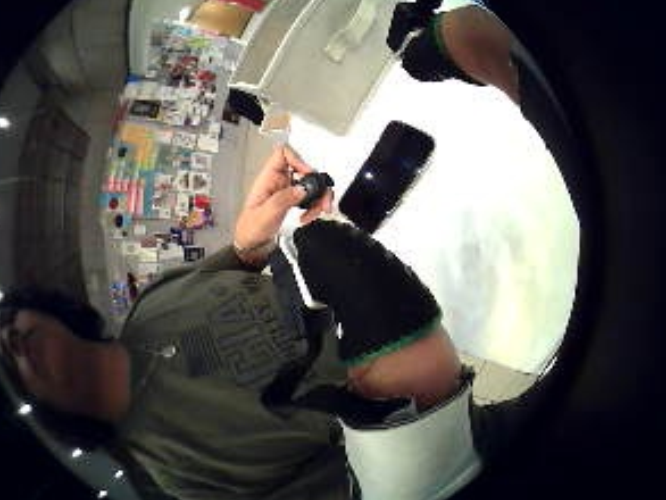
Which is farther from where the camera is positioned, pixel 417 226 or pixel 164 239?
pixel 164 239

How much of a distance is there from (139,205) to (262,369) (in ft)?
7.730

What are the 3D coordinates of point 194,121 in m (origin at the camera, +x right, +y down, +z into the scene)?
(-1.766, -1.766, 1.481)

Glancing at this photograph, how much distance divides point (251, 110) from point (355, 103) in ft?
2.302

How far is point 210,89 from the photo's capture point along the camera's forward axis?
1509 millimetres

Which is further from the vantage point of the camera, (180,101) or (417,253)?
(180,101)

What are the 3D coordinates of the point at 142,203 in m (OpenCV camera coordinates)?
(-2.110, -0.505, 1.164)

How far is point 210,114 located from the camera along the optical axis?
163.9cm

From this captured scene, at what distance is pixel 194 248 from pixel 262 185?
2.311 meters

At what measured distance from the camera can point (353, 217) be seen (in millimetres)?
253

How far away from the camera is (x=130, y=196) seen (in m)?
1.035

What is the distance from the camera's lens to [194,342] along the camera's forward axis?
167 mm

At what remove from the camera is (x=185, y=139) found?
1.450 m

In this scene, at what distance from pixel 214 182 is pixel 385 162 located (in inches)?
98.60

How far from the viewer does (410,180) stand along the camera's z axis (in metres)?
0.197

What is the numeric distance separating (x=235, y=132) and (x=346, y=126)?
9.201 ft

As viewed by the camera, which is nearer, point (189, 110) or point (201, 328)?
point (201, 328)

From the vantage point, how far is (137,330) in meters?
0.143

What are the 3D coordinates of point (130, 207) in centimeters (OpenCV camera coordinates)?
(-219.1, -43.7, 105.6)

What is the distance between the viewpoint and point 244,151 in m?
2.221

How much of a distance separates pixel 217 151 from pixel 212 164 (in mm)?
232
